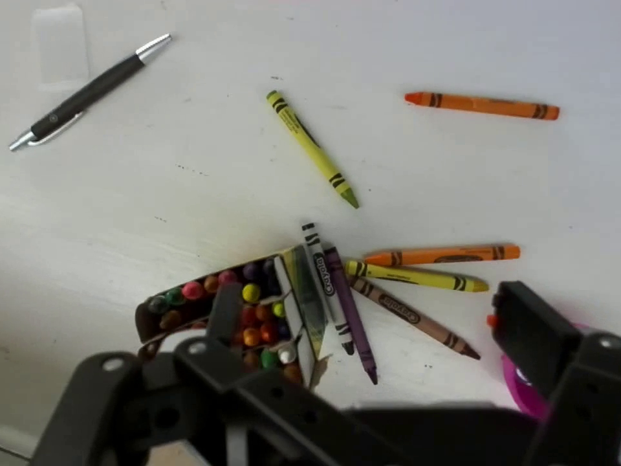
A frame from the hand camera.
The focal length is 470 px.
<question>Is it more than 55 cm from the camera to the pen seen at (89, 94)? Answer in JSON.</question>
<answer>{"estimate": false}</answer>
<question>Based on this photo, what's the distance between the pen seen at (89, 94) and pixel (349, 255) in centimetres? Answer in JSON.</question>
<answer>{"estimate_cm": 20.5}</answer>
<question>Where along the depth axis is pixel (483, 323), counting from the camera in centimetres? Answer in JSON.</question>
<answer>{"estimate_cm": 30.2}</answer>
<question>What's the camera's distance to pixel (78, 430) in centimetres? Answer in JSON.</question>
<answer>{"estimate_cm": 8.5}</answer>
<question>Estimate the camera's range to pixel (349, 255). Give it in centimetres. Answer in JSON.</question>
<answer>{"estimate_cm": 30.8}</answer>
<question>How far is pixel (110, 116) from me, looking through this camera in centimetres? Answer in JSON.</question>
<answer>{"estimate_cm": 31.8}</answer>
<question>Need depth of pixel (59, 247) from the camera. Give it in centimetres. Answer in JSON.</question>
<answer>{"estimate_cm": 32.6}</answer>
